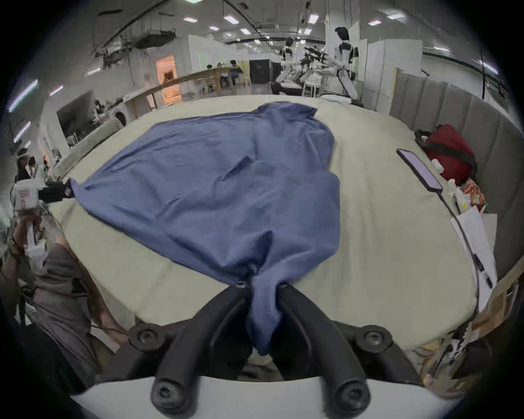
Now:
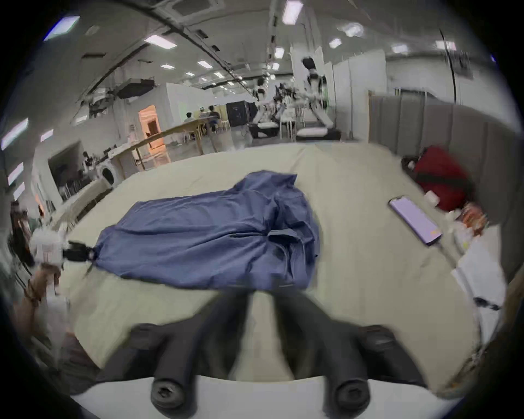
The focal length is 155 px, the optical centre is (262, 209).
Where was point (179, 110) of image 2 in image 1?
[199, 61]
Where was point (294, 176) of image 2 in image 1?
[314, 110]
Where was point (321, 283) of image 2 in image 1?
[336, 173]
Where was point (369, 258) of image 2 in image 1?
[379, 171]
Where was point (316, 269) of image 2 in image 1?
[331, 164]
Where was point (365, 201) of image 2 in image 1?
[378, 142]
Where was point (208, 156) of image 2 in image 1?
[226, 97]
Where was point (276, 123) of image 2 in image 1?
[300, 86]
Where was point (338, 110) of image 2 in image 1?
[366, 87]
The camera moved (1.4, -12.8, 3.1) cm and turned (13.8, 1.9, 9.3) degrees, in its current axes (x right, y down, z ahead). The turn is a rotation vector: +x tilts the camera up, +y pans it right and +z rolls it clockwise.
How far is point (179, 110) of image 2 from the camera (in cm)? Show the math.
Match in image 1: (199, 61)
Lens distortion: too large to triangulate
Estimated depth: about 550.0 cm
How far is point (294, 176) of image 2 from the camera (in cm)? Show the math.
Match in image 1: (314, 110)
Lens distortion: too large to triangulate
Estimated depth: about 42.5 cm
